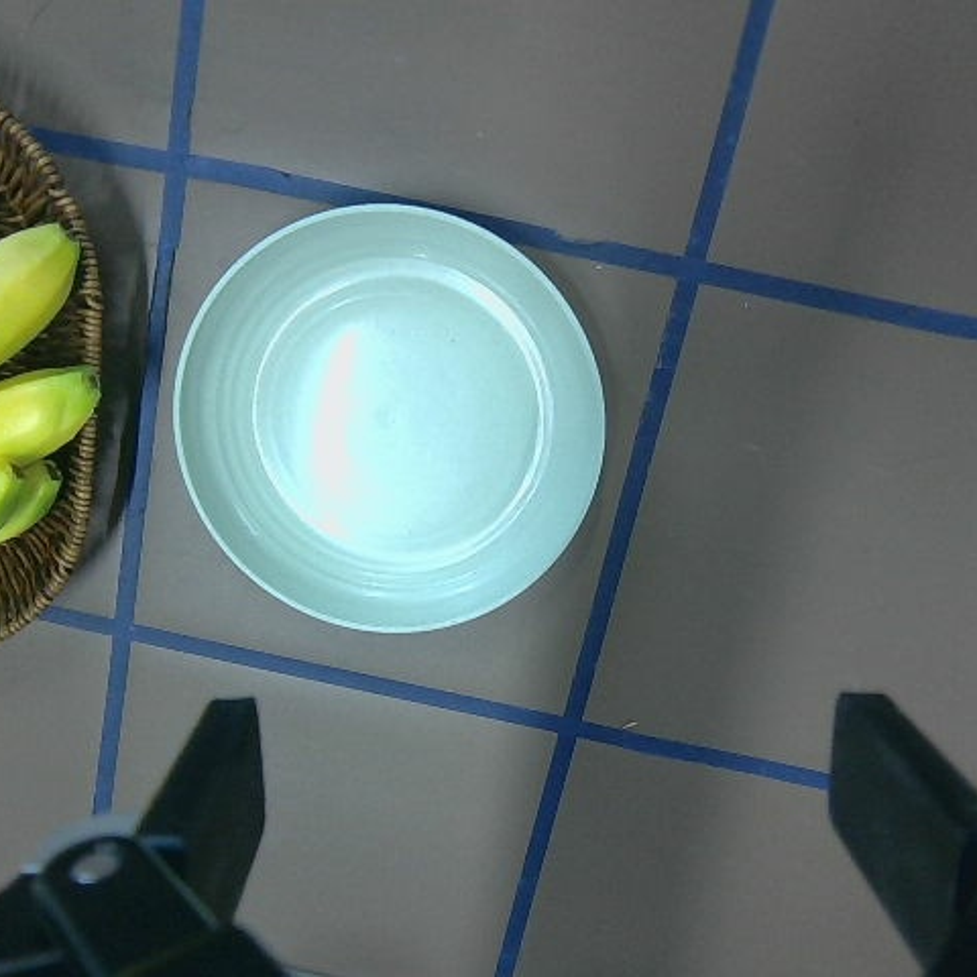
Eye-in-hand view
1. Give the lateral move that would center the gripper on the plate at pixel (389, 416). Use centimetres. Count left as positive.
+6
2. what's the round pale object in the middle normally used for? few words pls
serving or holding food
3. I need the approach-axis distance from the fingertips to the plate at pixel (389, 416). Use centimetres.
30
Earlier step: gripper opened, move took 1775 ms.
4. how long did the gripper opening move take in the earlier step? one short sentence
The gripper opening move took 1775 ms.
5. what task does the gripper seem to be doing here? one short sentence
It looks like a pick-and-place task, probably moving fruit from the basket to the plate.
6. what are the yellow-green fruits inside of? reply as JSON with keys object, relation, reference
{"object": "yellow-green fruits", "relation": "in", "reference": "woven basket"}
